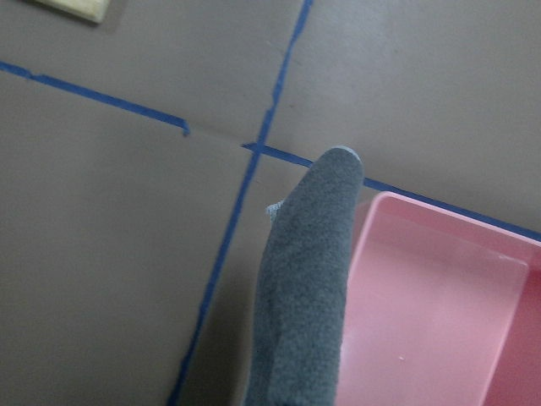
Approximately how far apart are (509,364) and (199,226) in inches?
15.16

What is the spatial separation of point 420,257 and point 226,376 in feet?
0.862

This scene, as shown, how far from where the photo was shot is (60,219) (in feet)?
1.449

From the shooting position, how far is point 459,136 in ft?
1.510

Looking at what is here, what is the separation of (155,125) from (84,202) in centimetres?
11.9

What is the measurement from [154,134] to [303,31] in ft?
0.683

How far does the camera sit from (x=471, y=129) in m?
0.461

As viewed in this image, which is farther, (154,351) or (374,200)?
(154,351)

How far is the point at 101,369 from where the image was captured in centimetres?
44.5

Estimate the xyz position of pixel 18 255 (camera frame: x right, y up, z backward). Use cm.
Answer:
(-28.6, -6.0, -44.0)

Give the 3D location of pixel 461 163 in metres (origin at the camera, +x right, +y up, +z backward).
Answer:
(0.223, 0.045, -0.460)

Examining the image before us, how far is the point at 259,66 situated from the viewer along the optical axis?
45.0cm

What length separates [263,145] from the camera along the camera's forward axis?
1.478 ft

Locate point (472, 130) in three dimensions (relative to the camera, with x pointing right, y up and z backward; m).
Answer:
(0.237, 0.084, -0.461)

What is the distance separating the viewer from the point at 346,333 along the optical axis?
1.479 feet

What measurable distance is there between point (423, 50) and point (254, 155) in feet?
0.770

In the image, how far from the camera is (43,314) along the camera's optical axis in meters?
0.442

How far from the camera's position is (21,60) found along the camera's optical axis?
0.439m

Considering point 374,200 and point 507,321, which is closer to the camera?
point 374,200

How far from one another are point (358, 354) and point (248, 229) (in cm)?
19.2

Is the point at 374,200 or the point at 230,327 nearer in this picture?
the point at 374,200
